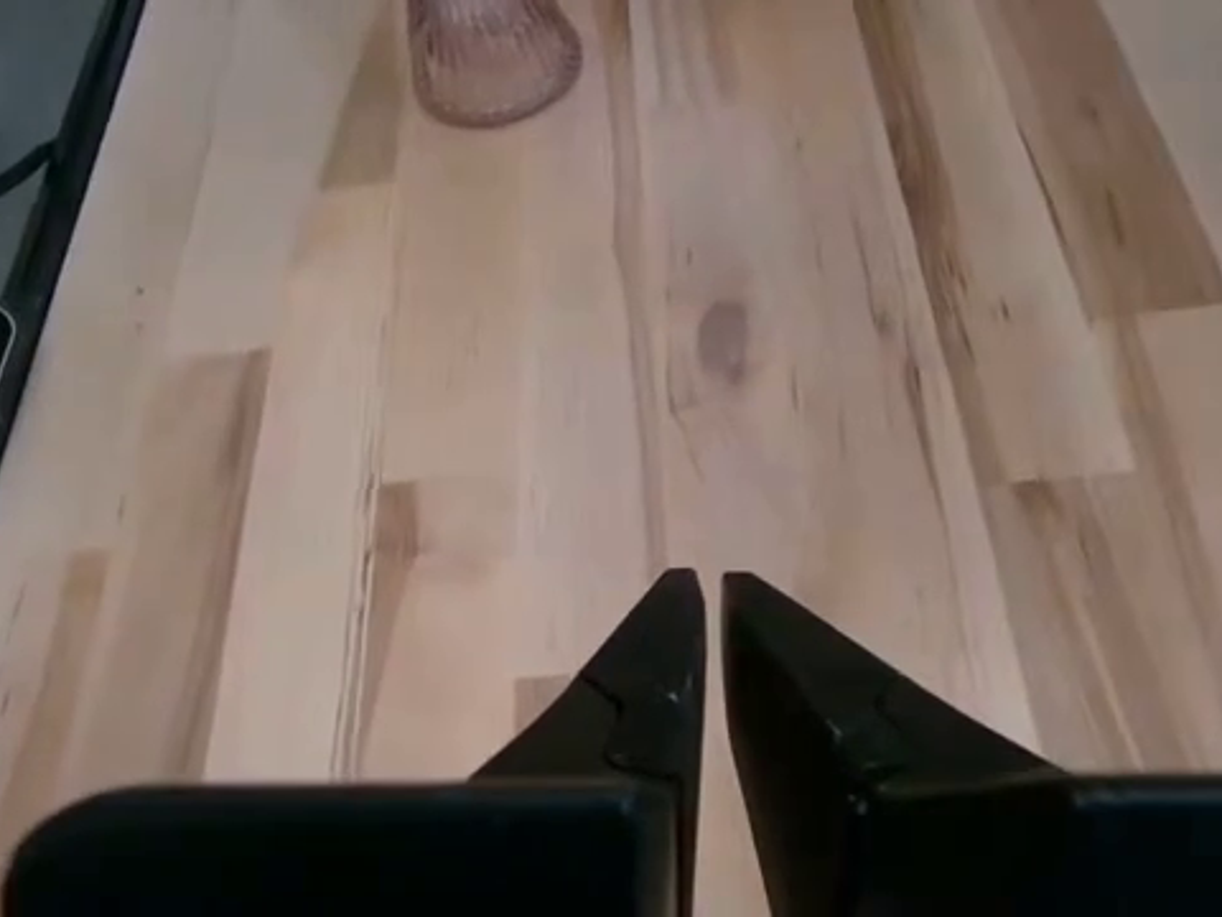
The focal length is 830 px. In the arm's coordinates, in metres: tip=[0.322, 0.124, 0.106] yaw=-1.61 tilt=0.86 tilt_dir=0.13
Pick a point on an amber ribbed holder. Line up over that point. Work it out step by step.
Amber ribbed holder: pixel (495, 49)
Where the gripper would land: (777, 747)
Offset right in the picture ~ -0.089 m
Offset up in the picture ~ 0.259 m
Picture right, in the arm's axes = (cos(yaw), sin(yaw)) = (cos(-1.61), sin(-1.61)) = (-0.039, -0.999)
Picture up, in the arm's axes = (-sin(yaw), cos(yaw)) = (0.999, -0.039)
Move = offset right * picture right + offset up * picture up = -0.089 * (-0.039, -0.999) + 0.259 * (0.999, -0.039) = (0.262, 0.079) m
Target = tip + move = (0.322, 0.124) + (0.262, 0.079) = (0.584, 0.203) m
Distance to move = sqrt(0.262**2 + 0.079**2) = 0.274 m
Lined up already (within 0.02 m)? 0.274 >= 0.02, so no
